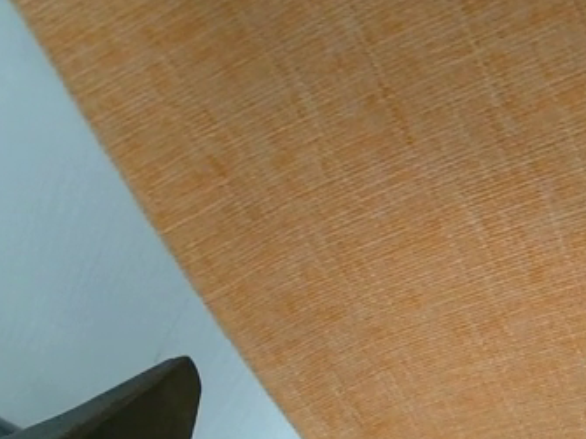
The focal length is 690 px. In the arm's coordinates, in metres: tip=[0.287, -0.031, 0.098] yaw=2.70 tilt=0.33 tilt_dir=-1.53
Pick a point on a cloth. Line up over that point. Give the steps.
Cloth: pixel (466, 133)
Where the gripper would land: (427, 214)
Offset right in the picture ≈ 0.011 m
Offset up in the picture ≈ 0.026 m
Picture right, in the arm's axes = (cos(yaw), sin(yaw)) = (cos(2.70), sin(2.70)) = (-0.904, 0.427)
Picture up, in the arm's axes = (-sin(yaw), cos(yaw)) = (-0.427, -0.904)
Move = offset right · picture right + offset up · picture up = 0.011 · (-0.904, 0.427) + 0.026 · (-0.427, -0.904) = (-0.021, -0.019) m
Target = tip + move = (0.287, -0.031) + (-0.021, -0.019) = (0.266, -0.050) m
Distance to move = √((-0.021)² + (-0.019)²) = 0.028 m
Lined up before moving (within 0.02 m)? 0.028 ≥ 0.02, so no
